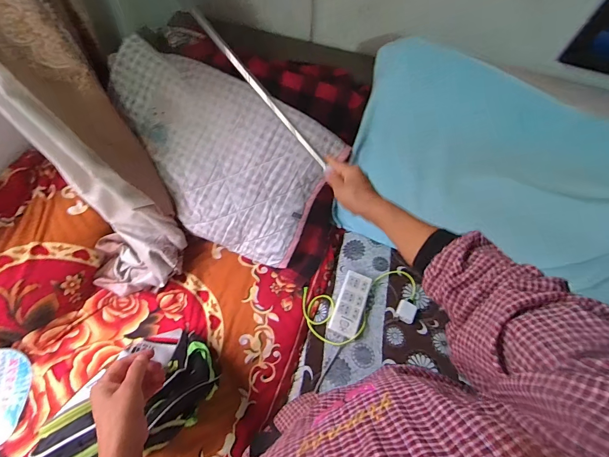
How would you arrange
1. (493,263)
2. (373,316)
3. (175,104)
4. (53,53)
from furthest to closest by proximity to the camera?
(373,316) > (175,104) > (53,53) > (493,263)

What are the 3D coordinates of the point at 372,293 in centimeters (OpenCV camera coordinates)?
(19.7, 19.2, 104.2)

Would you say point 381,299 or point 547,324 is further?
point 381,299

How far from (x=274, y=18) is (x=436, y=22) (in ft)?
1.481

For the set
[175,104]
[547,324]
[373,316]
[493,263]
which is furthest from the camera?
[373,316]

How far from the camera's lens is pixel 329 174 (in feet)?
1.967

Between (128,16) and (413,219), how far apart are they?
1.226 m

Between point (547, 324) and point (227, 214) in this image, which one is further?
point (227, 214)

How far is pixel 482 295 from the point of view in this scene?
15.29 inches

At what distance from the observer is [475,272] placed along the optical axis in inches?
16.00

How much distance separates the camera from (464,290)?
0.406 m

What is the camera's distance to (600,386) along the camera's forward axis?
21.5 centimetres

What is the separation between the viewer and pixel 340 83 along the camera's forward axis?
1.001 meters

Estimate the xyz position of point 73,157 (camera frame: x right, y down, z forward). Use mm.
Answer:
(-523, -159, 751)

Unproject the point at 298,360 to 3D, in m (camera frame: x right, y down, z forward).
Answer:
(-0.018, 0.354, 0.931)

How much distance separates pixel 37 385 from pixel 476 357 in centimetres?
98.3

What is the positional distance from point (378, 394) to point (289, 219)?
734 mm

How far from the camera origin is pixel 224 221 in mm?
989

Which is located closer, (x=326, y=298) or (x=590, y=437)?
(x=590, y=437)

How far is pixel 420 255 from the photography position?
0.490 m

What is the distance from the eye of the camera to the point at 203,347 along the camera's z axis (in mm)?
811

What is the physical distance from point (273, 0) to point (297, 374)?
1.044m

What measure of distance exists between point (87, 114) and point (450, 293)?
2.576 feet
